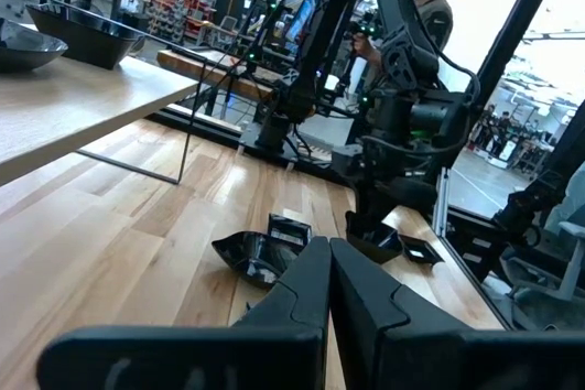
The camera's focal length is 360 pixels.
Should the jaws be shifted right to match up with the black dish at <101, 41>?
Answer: no
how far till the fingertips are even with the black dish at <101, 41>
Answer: about 26.8 cm
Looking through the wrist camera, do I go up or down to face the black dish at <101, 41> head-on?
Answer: up
